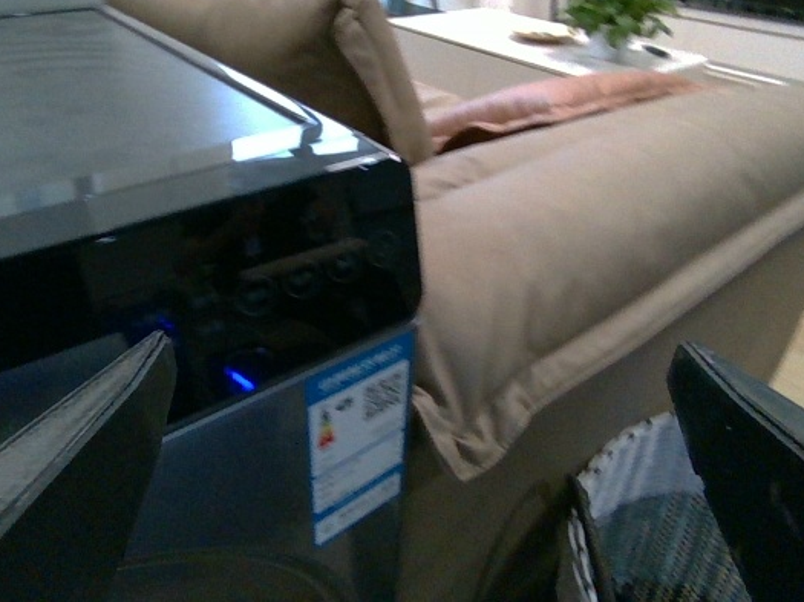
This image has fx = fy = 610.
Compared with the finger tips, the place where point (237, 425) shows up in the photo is lower.
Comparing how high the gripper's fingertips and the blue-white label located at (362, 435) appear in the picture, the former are higher.
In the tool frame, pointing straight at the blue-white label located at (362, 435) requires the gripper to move down.
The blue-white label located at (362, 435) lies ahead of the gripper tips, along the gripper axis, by 0.17 m.
